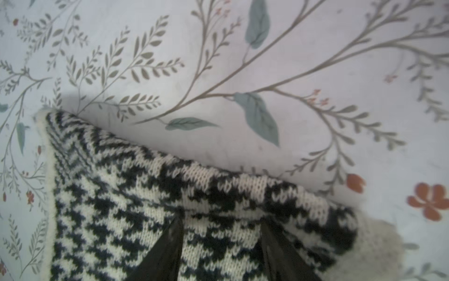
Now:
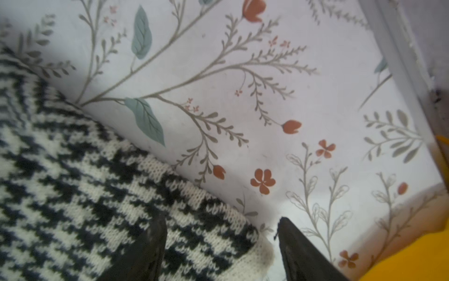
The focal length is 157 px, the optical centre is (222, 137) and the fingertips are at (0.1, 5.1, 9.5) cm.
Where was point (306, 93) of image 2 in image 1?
out of view
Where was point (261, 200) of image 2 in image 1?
[425, 227]
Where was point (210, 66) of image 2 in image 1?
[348, 48]
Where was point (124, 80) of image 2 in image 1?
[235, 73]
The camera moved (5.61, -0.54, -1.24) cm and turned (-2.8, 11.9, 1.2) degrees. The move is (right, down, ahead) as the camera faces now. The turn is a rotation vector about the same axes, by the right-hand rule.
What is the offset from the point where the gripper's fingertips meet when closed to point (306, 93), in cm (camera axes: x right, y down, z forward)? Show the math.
In image 1: out of view, so can't triangulate
Estimated depth ≈ 10.3 cm
Right of the camera ≈ 5.5 cm
Down from the camera ≈ -2.7 cm
Offset = (right, down, depth) - fingertips = (5.5, -2.7, 10.3) - (0.1, 5.1, 9.5) = (5.4, -7.8, 0.8) cm
Is that point where the fingertips would close? no
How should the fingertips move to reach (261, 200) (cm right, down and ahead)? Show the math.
In image 1: (425, 227)
Lens distortion: small
With the camera's turn undone = (425, 227) rotated by (2.8, -11.9, -1.2) degrees = (354, 198)
Disparity in x = 354 - 261 = 93 px
Pixels from centre = 354 - 222 = 132 px
Depth = (focal length · move right - pixels from centre · move ahead) / disparity = (157 · 5.61 - 132 · (-1.24)) / 93 = (880.77 - (-163.68)) / 93 = 1044.45 / 93 = 11.2 cm
Right of the camera ≈ 2.8 cm
Down from the camera ≈ 4.2 cm
Offset = (right, down, depth) - fingertips = (2.8, 4.2, 11.2) - (0.1, 5.1, 9.5) = (2.7, -0.9, 1.7) cm
Is that point where the fingertips would close? no
